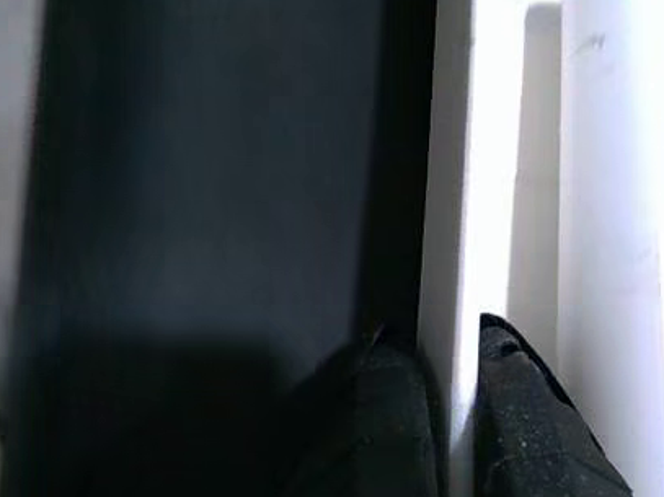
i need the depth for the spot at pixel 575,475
6.2 cm.
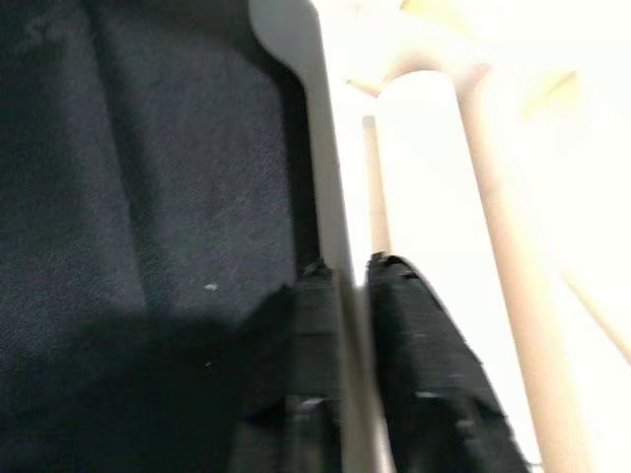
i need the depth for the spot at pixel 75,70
11.3 cm.
